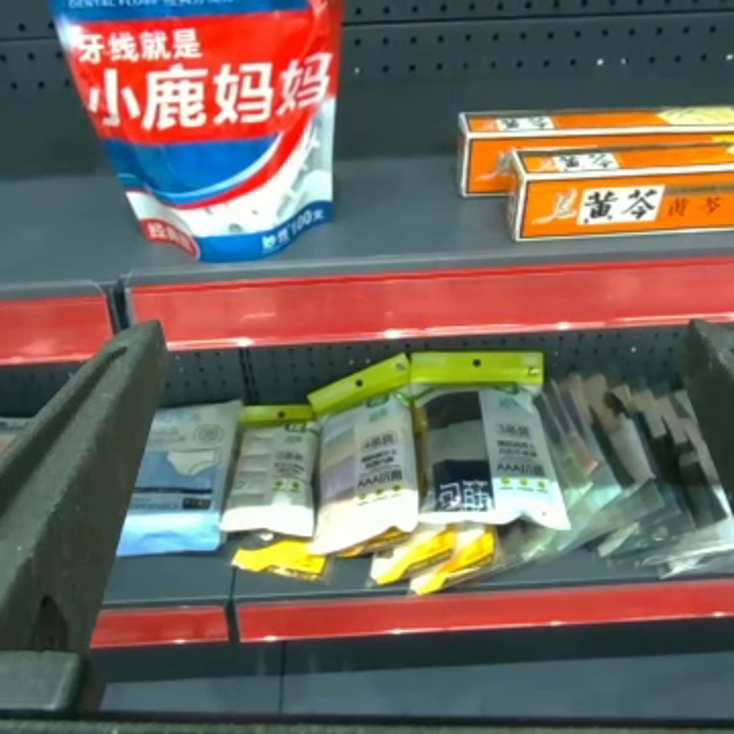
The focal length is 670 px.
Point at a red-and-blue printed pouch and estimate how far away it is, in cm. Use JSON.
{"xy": [202, 113], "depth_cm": 35.4}
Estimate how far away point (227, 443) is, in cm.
80.6
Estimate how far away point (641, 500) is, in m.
0.77
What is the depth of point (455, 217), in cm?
43.9
